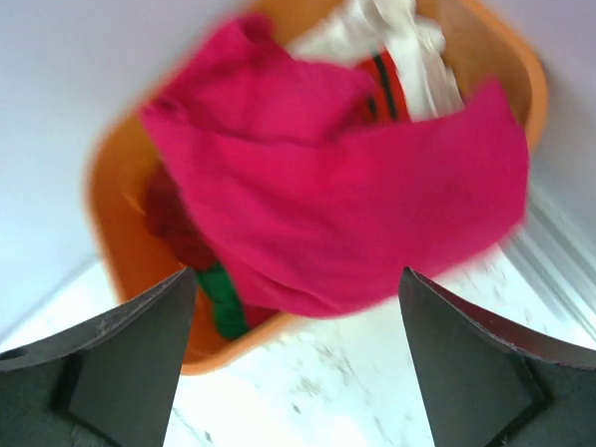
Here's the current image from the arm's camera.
**Would you say the crimson-pink t-shirt at (x=332, y=205) sits under 700 mm away from the camera?
A. Yes B. No**
A

**Measured from the camera, is the spot at (x=118, y=40) farther than the spot at (x=458, y=350)?
A. No B. Yes**
B

**Checking: how far is the spot at (x=27, y=238) from my camera right now?
A. 147 mm B. 275 mm C. 515 mm D. 965 mm**
C

